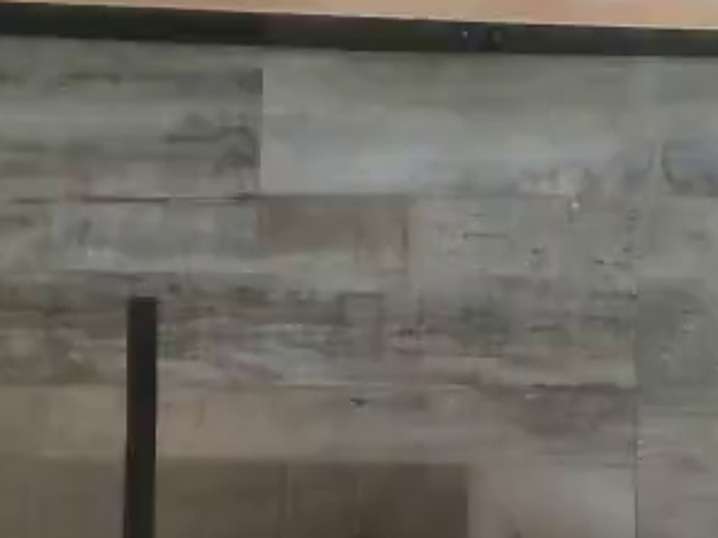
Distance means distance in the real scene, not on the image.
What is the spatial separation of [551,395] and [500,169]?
0.499 ft

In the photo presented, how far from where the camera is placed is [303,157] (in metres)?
0.971

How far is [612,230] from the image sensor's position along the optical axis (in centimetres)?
94.2

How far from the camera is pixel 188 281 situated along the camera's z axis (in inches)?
38.09

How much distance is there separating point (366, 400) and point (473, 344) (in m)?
0.077

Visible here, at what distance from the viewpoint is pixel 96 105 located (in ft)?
3.252

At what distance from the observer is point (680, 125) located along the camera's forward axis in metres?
0.949

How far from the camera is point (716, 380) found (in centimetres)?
92.0

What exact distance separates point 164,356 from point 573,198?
0.925ft

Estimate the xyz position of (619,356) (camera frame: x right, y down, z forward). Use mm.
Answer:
(166, 56, 929)

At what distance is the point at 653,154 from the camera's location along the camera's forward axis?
94.7 cm

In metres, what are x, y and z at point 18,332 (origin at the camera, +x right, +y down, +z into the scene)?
(-0.215, 0.041, 0.975)

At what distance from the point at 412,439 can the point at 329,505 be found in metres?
0.066

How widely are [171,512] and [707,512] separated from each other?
0.339 m

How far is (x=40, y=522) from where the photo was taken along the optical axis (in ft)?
3.132

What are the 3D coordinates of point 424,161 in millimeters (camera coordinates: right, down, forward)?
(43, -70, 963)

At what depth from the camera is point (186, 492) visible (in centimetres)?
94.7

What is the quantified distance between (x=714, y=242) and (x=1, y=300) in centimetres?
46.0
